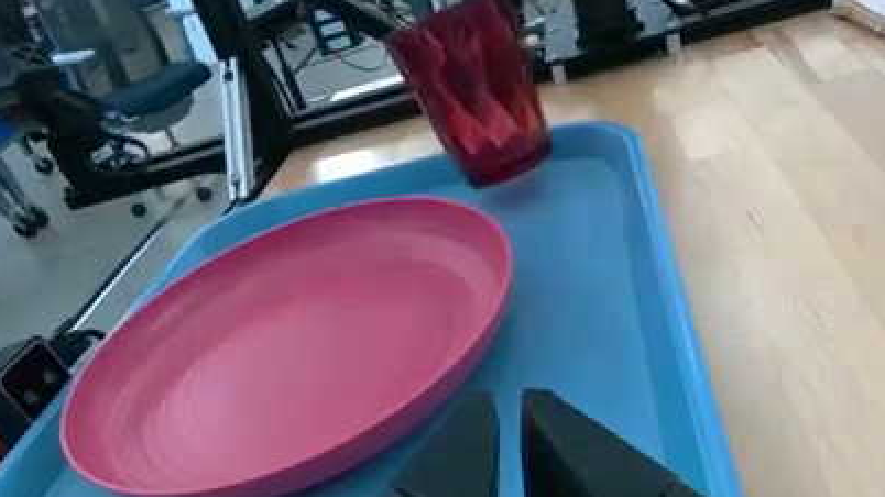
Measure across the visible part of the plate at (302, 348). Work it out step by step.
Actual span ~ 23.7 cm
Edge pixels: (73, 466), (508, 249)
Span in pixels = sqrt((508 - 73)**2 + (466 - 249)**2) = 486 px
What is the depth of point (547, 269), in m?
0.42
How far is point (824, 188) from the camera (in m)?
0.40
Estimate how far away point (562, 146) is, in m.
0.54
